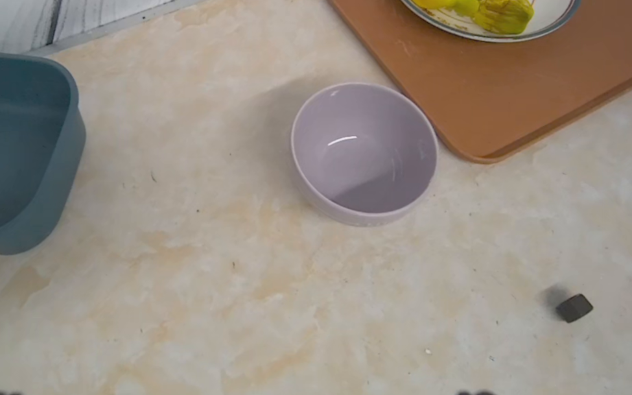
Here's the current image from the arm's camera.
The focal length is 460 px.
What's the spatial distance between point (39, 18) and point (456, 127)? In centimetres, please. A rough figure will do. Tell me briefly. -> 42cm
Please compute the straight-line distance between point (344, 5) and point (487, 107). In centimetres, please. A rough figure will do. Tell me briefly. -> I get 17cm.
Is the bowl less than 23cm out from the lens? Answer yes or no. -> no
